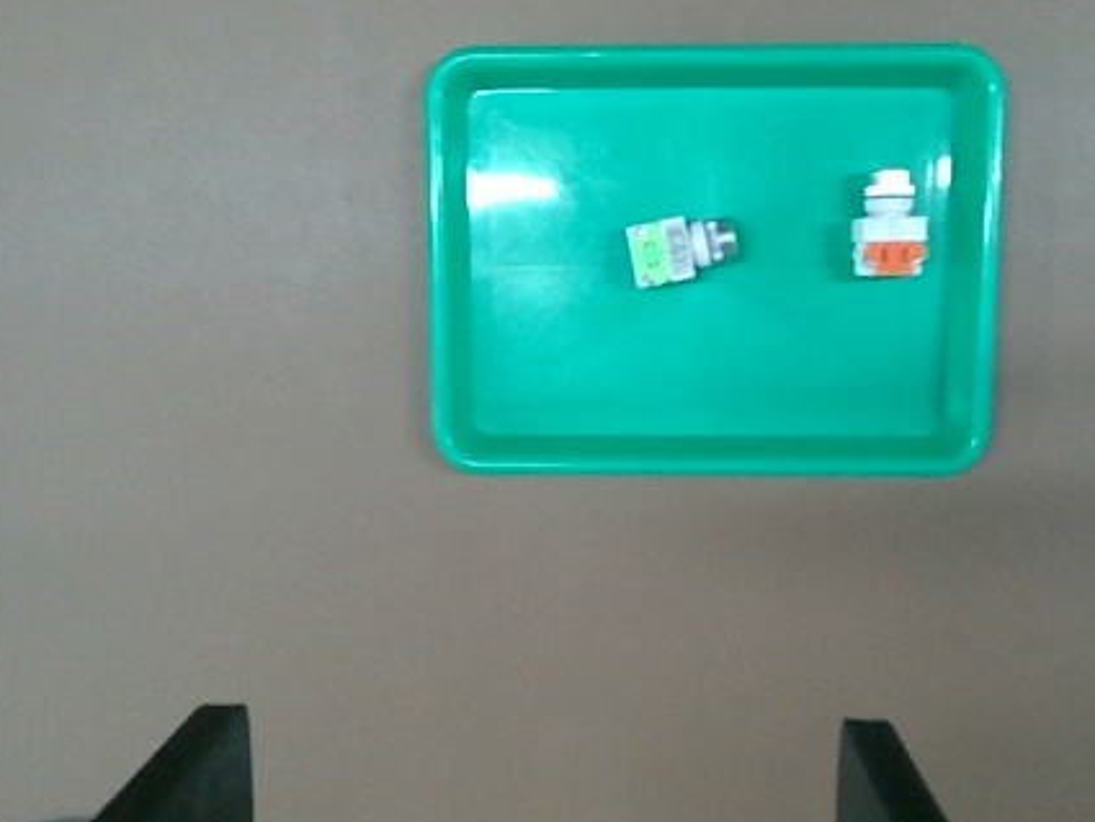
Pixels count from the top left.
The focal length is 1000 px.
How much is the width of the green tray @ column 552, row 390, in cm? 33.8 centimeters
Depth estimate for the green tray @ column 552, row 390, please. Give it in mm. 631 millimeters
